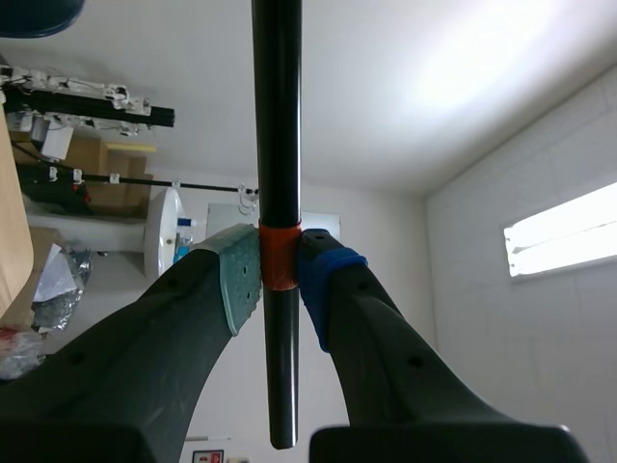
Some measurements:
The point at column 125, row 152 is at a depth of 224 centimeters.
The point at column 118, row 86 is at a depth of 156 centimeters.
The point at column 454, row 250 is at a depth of 259 centimeters.
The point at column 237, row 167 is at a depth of 247 centimeters.
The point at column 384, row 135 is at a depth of 213 centimeters.
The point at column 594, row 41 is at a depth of 144 centimeters.
